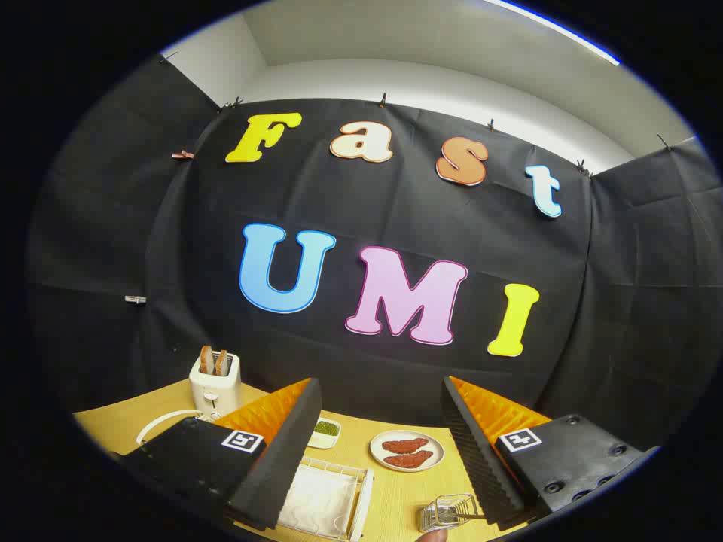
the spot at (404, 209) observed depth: 29.4 inches.
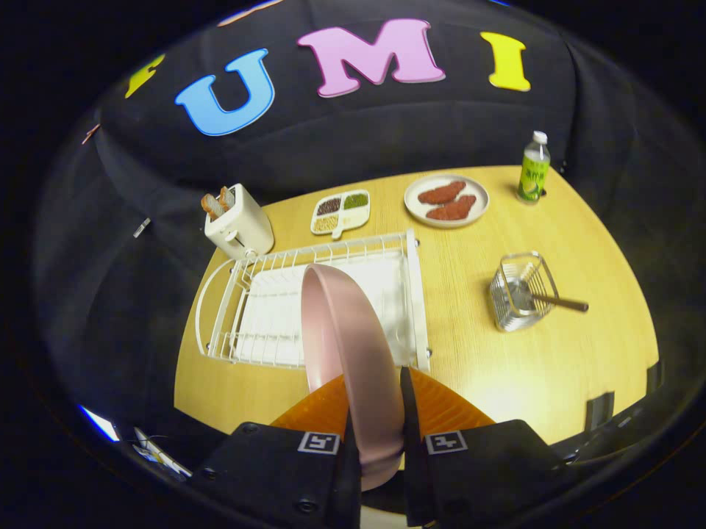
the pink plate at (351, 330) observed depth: 3.9 inches.
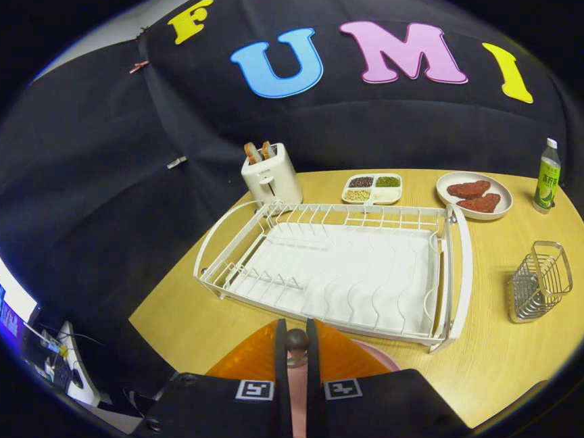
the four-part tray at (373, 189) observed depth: 21.5 inches.
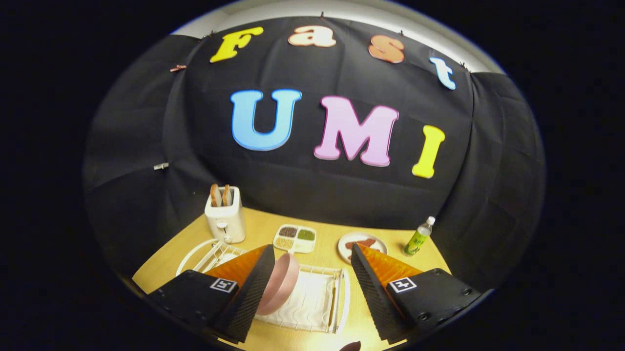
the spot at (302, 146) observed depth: 25.4 inches.
